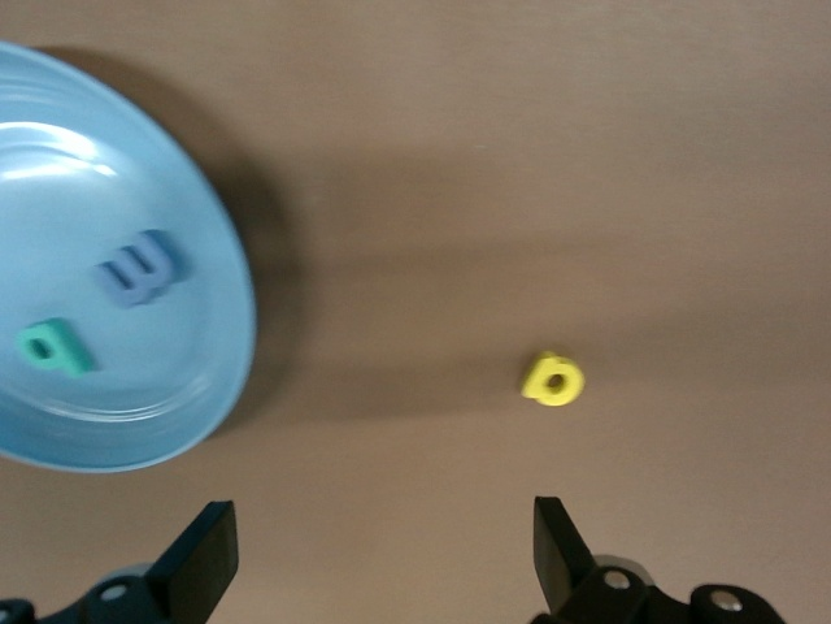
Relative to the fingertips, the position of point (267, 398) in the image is higher.
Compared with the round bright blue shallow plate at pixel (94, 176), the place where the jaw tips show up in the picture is lower.
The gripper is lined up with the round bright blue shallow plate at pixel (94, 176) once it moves 13.3 cm left and 11.9 cm up.
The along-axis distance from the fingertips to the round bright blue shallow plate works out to 6.5 cm.
